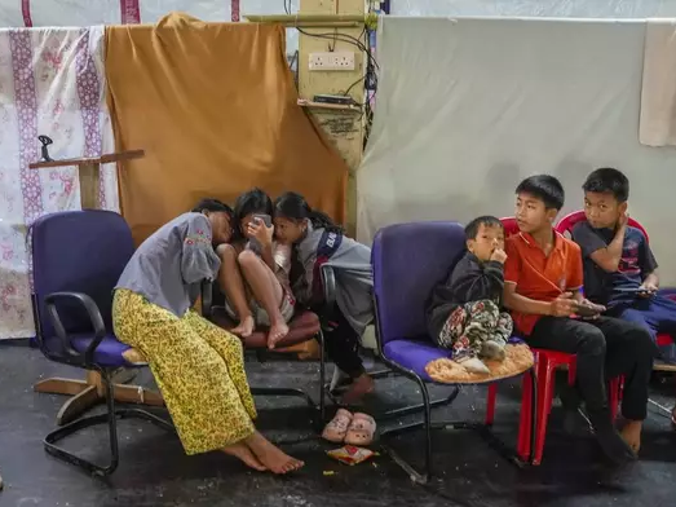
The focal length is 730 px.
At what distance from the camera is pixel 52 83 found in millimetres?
3775

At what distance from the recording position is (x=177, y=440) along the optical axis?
296cm

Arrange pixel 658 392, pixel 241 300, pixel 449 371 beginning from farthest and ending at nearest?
pixel 658 392 → pixel 241 300 → pixel 449 371

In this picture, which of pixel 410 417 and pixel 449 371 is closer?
pixel 449 371

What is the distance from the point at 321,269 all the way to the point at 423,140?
3.12 ft

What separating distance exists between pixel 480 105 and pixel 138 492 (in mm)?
2335

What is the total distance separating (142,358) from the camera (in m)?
2.64

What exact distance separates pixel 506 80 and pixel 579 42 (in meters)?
0.39

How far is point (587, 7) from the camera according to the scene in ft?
13.8

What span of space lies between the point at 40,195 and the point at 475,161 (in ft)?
7.48

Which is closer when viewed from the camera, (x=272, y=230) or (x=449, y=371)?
(x=449, y=371)

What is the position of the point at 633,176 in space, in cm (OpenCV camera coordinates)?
(148, -38, 358)

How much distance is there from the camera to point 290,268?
3220mm

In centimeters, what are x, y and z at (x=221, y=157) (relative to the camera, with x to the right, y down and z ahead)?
(-59, -49, 370)

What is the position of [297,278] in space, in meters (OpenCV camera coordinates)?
(-0.18, 0.11, 3.23)

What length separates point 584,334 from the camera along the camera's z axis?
2.63 m

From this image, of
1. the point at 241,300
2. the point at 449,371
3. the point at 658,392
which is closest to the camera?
the point at 449,371

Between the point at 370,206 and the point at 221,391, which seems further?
the point at 370,206

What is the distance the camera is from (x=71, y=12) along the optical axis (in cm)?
420

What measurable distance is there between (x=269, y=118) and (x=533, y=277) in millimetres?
1582

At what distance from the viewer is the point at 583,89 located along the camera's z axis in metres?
3.53

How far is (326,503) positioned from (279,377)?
1.21 metres

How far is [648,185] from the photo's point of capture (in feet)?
11.8
